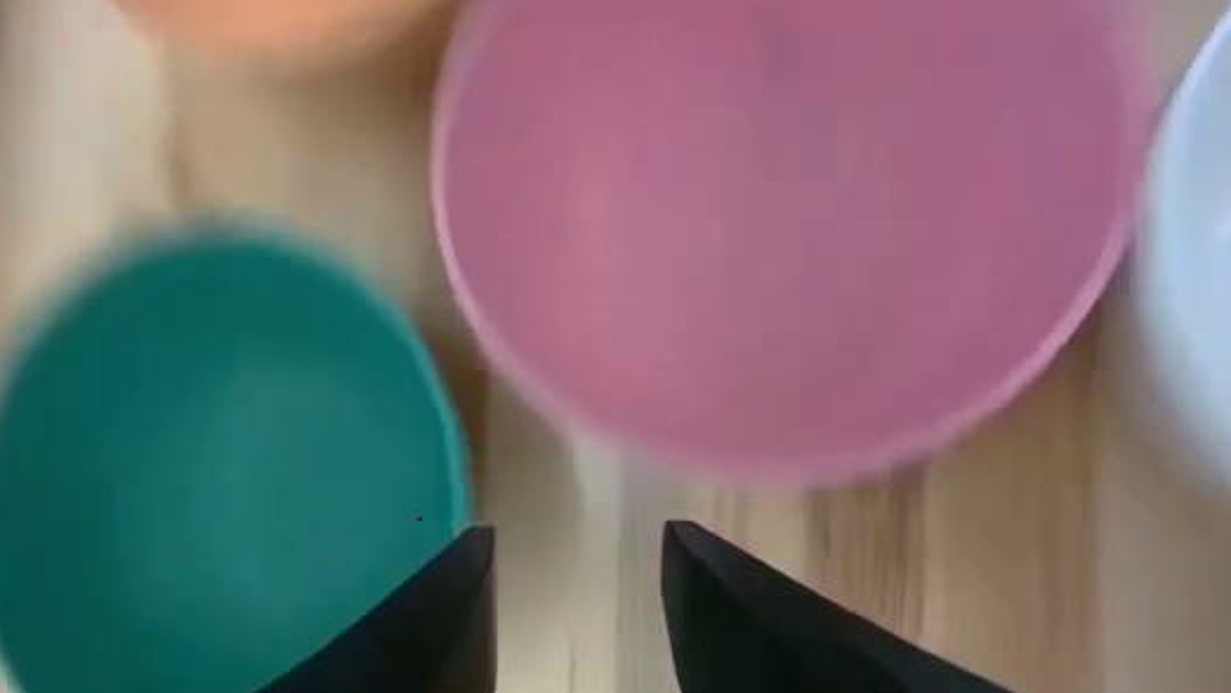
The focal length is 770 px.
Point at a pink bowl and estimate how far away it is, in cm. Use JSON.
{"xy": [788, 189], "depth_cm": 21.9}
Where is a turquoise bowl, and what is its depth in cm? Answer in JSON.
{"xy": [222, 486], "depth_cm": 26.4}
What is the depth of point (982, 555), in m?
0.213
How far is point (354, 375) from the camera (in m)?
0.253
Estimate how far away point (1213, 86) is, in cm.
18.6
